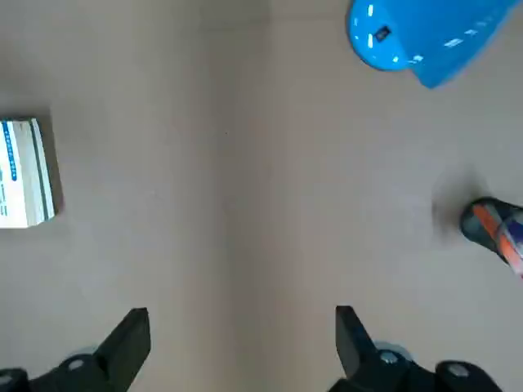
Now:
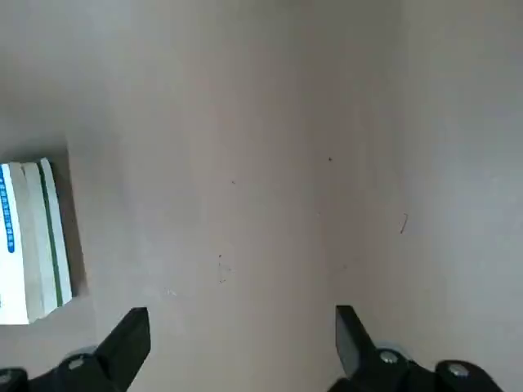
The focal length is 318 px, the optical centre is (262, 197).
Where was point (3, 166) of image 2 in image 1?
[8, 123]
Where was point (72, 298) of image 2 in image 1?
[54, 215]
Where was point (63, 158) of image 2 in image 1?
[46, 120]
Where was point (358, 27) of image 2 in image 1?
[245, 52]
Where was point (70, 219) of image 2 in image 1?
[53, 162]
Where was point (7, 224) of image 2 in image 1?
[11, 162]
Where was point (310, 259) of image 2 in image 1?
[212, 194]
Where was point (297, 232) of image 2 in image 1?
[204, 177]
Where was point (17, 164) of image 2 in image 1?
[17, 123]
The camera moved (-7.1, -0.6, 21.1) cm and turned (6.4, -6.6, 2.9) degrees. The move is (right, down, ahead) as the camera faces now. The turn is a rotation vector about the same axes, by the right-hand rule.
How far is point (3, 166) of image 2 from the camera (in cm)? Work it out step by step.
Same point in image 1: (8, 123)
Lens distortion: small
Corrected for the turn = (8, 123) rotated by (-6.4, 6.6, -2.9) degrees = (64, 175)
Shift in x = 64 - 3 = 61 px
Pixels from centre = 64 - 262 = -198 px
Depth = (focal length · move right - pixels from centre · move ahead) / shift = (318 · (-7.1) - (-198) · 21.1) / 61 = (-2257.8 - (-4177.8)) / 61 = 1920 / 61 = 31.5 cm
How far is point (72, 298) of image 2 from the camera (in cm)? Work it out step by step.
Same point in image 1: (54, 215)
Lens distortion: small
Corrected for the turn = (54, 215) rotated by (-6.4, 6.6, -2.9) degrees = (102, 258)
Shift in y = 258 - 298 = -40 px
Pixels from centre = 258 - 197 = 61 px
Depth = (focal length · move down - pixels from centre · move ahead) / shift = (318 · (-0.6) - 61 · 21.1) / (-40) = (-190.8 - 1287.1) / (-40) = -1477.9 / (-40) = 36.9 cm
